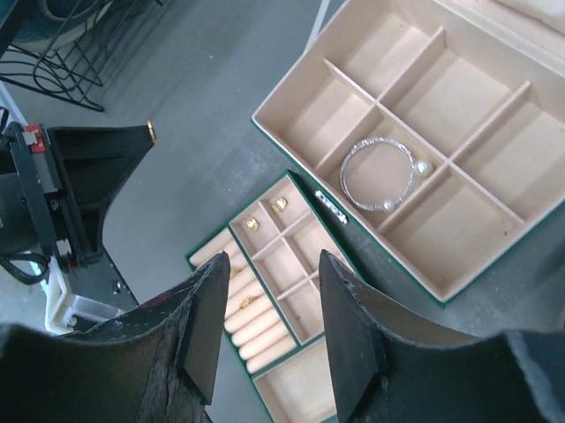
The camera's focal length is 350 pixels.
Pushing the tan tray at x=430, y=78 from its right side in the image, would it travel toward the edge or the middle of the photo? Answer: the middle
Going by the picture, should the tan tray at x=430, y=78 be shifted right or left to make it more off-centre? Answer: right
